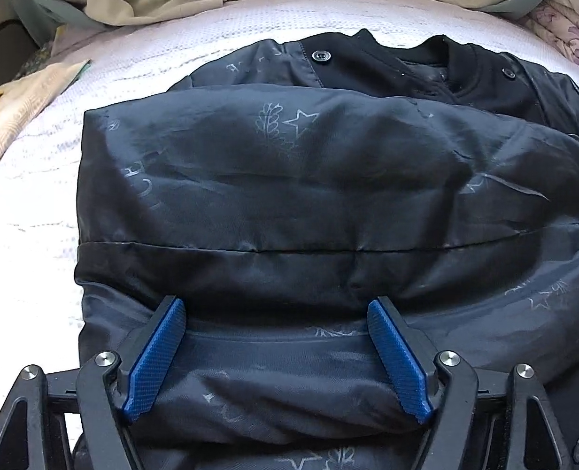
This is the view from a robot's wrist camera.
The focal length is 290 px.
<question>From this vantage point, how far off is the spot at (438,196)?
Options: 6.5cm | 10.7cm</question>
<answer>10.7cm</answer>
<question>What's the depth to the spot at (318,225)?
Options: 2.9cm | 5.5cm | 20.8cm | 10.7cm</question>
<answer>10.7cm</answer>
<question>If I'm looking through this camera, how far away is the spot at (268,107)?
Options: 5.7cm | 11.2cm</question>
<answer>11.2cm</answer>
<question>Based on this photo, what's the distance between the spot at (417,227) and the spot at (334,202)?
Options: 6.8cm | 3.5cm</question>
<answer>3.5cm</answer>
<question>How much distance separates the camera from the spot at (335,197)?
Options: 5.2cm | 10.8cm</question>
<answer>10.8cm</answer>
